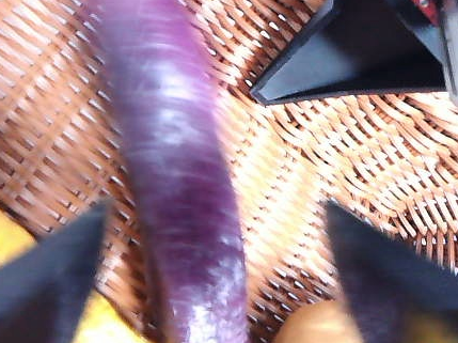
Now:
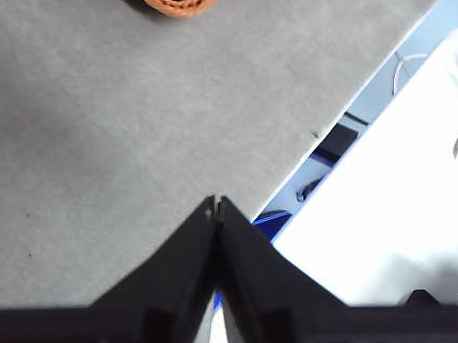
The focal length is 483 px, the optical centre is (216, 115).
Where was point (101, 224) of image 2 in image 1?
out of view
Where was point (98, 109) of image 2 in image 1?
out of view
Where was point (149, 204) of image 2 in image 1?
out of view
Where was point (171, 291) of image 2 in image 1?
on the gripper
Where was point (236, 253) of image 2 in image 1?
on the gripper
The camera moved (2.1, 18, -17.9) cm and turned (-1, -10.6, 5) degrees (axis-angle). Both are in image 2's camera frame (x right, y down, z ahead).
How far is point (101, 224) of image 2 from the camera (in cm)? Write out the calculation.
In image 1: out of view, so can't triangulate
Depth ≈ 42.1 cm
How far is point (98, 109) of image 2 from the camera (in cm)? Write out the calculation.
In image 1: out of view, so can't triangulate
Depth ≈ 45.6 cm
